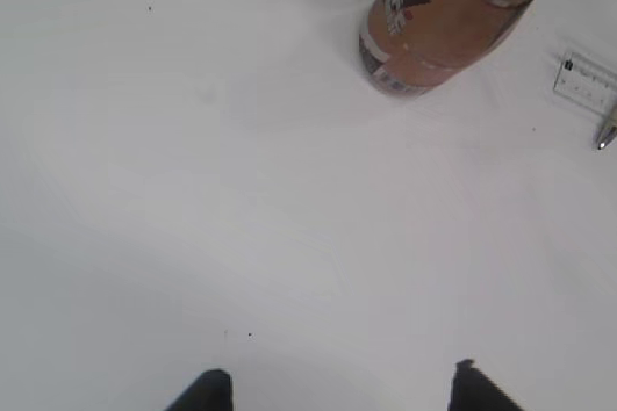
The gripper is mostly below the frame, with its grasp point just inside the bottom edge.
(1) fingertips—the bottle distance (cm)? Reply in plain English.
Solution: The gap between the jaw tips and the bottle is about 19.5 cm.
